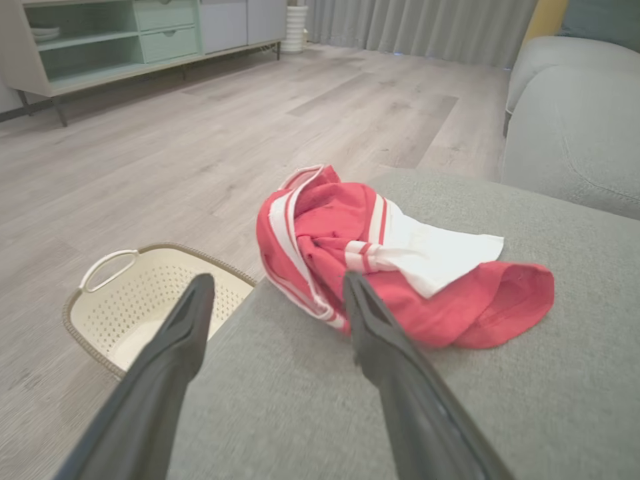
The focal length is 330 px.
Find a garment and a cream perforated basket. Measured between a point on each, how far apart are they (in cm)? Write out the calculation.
Garment: at (449, 314), depth ≈ 19.3 cm
Cream perforated basket: at (136, 299), depth ≈ 62.0 cm
Offset across the image ≈ 37.5 cm
Depth offset = 62.0 - 19.3 = 42.7 cm
Straight-line distance = sqrt(offset across the image^2 + depth offset^2) = sqrt(37.5^2 + 42.7^2) = 56.8 cm
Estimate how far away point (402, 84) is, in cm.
216.3
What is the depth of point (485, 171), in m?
1.21
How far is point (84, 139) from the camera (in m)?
1.39
